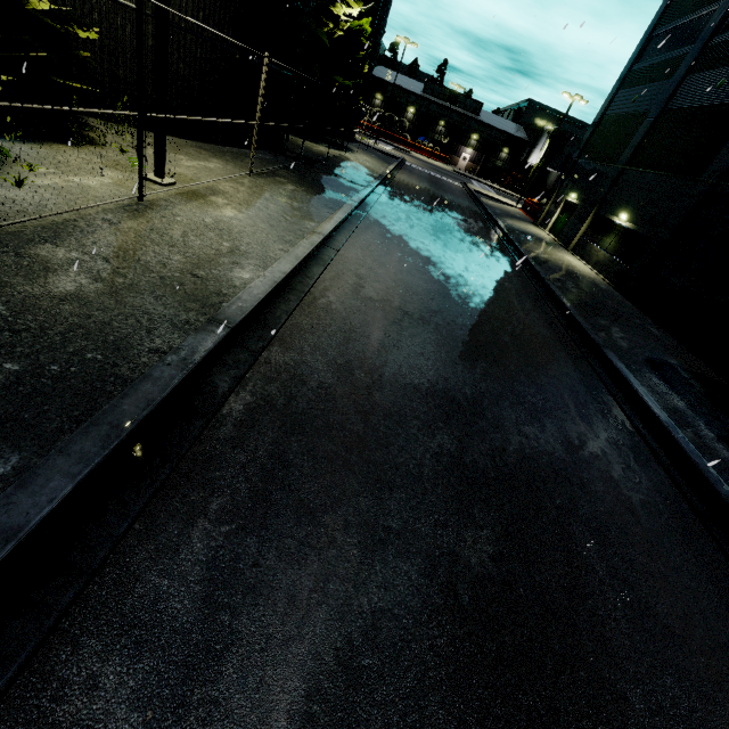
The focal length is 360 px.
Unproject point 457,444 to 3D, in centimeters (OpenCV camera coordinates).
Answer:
(120, 104, 470)

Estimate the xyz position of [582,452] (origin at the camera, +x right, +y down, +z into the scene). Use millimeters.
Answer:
(3312, 1341, 5535)

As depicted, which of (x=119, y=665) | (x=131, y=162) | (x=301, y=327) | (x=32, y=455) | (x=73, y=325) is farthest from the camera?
(x=131, y=162)

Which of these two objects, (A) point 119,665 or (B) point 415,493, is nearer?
(A) point 119,665

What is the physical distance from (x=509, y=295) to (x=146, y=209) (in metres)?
9.60

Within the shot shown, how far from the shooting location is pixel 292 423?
405 centimetres

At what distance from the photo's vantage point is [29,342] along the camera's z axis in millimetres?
3982

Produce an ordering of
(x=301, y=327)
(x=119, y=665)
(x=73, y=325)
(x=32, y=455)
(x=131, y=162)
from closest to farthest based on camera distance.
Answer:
(x=119, y=665)
(x=32, y=455)
(x=73, y=325)
(x=301, y=327)
(x=131, y=162)

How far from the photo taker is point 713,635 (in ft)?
12.1

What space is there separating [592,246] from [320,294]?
69.3ft

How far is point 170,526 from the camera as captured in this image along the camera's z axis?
2.79 meters

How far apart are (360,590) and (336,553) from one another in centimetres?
34

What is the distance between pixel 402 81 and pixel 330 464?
80882 mm

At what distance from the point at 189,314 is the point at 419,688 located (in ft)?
16.5

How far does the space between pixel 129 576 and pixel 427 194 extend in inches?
1001

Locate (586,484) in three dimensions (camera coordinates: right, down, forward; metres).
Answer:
(3.00, 1.63, 4.94)

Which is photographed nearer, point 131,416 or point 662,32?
point 131,416

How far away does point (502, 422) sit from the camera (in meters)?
5.47

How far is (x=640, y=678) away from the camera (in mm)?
3078

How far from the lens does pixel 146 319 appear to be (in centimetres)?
493

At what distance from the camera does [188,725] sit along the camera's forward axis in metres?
2.02

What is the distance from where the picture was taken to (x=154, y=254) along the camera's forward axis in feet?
20.4

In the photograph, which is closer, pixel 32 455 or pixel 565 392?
pixel 32 455
